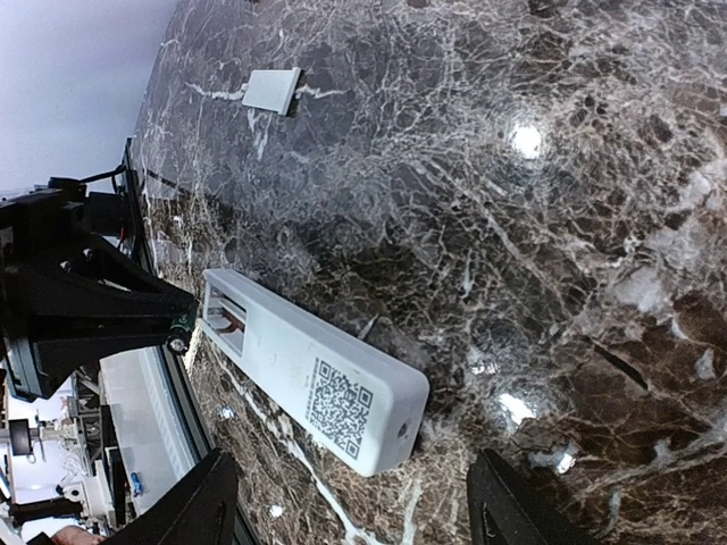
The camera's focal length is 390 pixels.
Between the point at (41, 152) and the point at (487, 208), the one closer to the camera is the point at (487, 208).
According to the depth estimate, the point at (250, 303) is 16.5 centimetres from the camera.
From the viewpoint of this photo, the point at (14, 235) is 13.5 centimetres away.
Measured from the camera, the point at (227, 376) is 23.2 centimetres away.
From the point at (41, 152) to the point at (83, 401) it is 314.8 centimetres.
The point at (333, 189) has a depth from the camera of 15.9 centimetres.
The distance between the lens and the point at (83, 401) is 272.9 centimetres.
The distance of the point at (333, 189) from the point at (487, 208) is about 7.2 centimetres.
